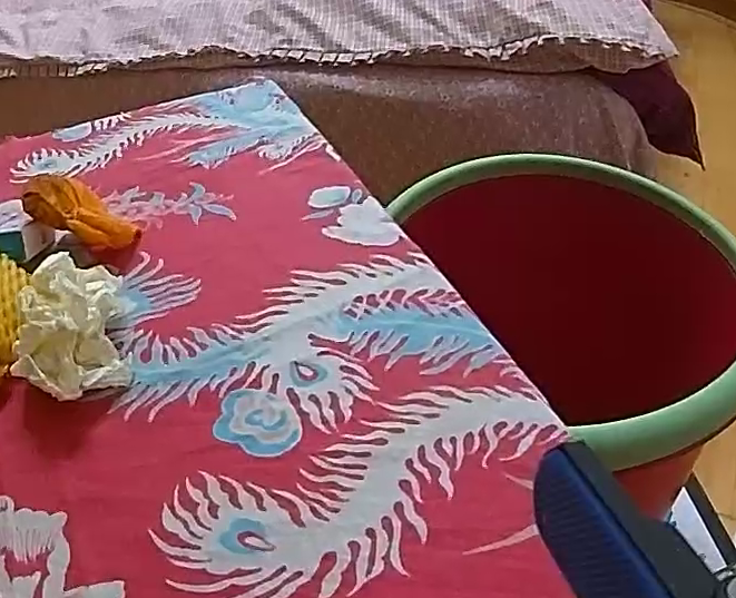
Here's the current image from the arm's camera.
- What is the range offset of the spot at pixel x=75, y=147 behind the spot at pixel x=610, y=560?
- 39.1 cm.
- Which of the two, the spot at pixel x=716, y=291 or the spot at pixel x=528, y=552, is further from the camera?
- The spot at pixel x=716, y=291.
- distance camera the spot at pixel x=108, y=22
- 102.0 cm.
- What's the distance from my viewpoint to the spot at pixel x=496, y=42?
- 77.3 cm.
- How far away from the viewer does the spot at pixel x=717, y=509 sit?
- 80.8 cm.
